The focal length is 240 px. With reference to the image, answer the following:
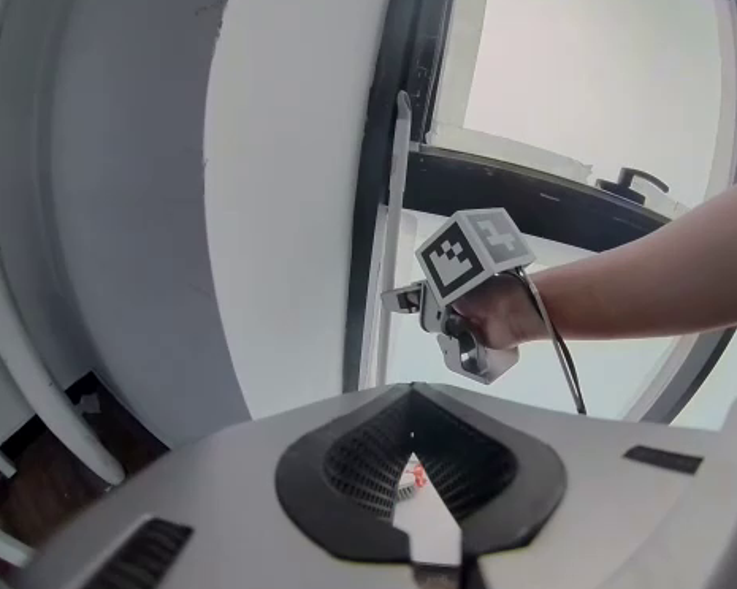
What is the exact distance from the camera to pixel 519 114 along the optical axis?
0.967 ft

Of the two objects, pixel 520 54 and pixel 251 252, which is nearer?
pixel 251 252

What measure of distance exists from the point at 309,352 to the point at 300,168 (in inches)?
8.65

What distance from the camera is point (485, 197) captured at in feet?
1.052

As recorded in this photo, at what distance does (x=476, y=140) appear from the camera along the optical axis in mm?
342

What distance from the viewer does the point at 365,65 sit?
0.711 feet

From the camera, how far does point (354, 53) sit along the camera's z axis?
0.185m

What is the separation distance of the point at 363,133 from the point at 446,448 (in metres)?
0.350

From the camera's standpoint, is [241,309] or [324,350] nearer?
[241,309]

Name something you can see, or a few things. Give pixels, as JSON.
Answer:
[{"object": "handle", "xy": [395, 219]}]

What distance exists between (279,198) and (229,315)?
9.4 cm

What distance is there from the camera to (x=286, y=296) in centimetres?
22.5

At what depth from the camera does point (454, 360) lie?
0.243 m

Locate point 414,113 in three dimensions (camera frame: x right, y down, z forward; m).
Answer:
(0.059, -0.260, 0.279)

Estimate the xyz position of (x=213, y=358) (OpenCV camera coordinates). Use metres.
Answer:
(-0.122, 0.052, 0.176)

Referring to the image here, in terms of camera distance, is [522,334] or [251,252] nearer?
[251,252]

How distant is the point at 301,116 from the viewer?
0.160 m

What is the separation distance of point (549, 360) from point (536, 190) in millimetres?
438
